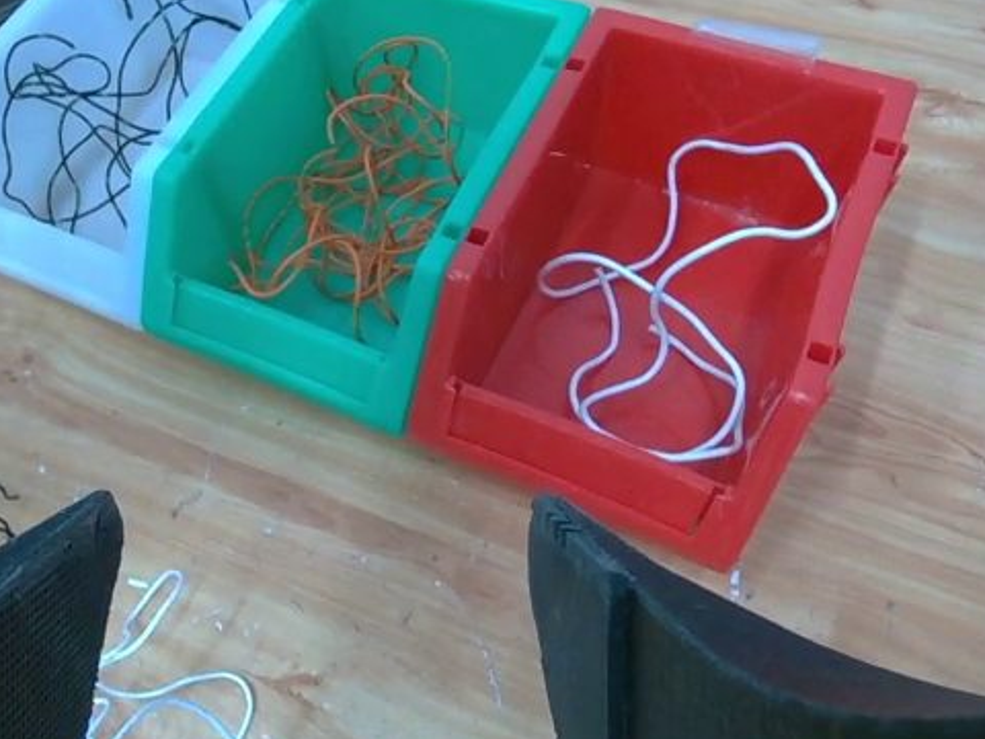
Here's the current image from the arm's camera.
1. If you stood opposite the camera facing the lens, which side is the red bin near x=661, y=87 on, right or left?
Left
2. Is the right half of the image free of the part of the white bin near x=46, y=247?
Yes
